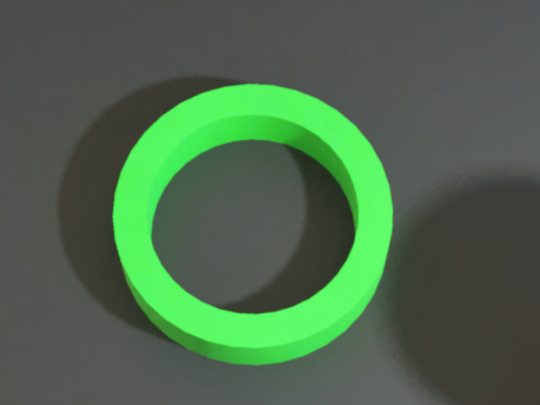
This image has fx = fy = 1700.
camera-to-pixel (121, 253) distance:
605 millimetres
measured depth of pixel (426, 224):
634 millimetres
sensor-to-pixel (335, 67) distance:
656 millimetres
